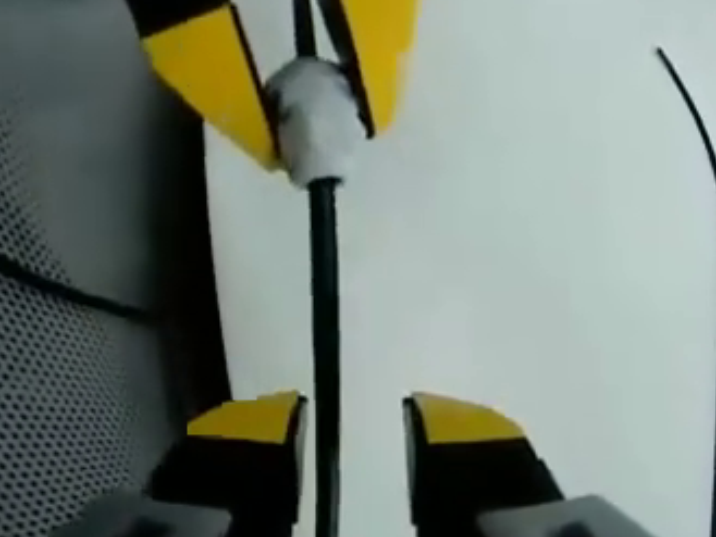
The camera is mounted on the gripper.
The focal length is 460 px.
From where this photo was taken, how far away is the point at (495, 327)?
Answer: 22.9 cm
Please report how much more distance separates the camera from the point at (408, 242) than from the point at (273, 111).
Answer: 12.6 cm
What depth does the camera see the point at (421, 248) at?
Answer: 23.3 cm
Camera-to-point at (362, 425) range?
Answer: 19.8 cm
Work out how far the point at (566, 55) is from the camera's viewpoint.
Answer: 32.0 cm
Where along the depth axis is the point at (238, 183), counting from the camera?
Answer: 21.9 cm
Judging from the image, how far is the point at (362, 425) from the point at (273, 111)?
Answer: 14.4 cm
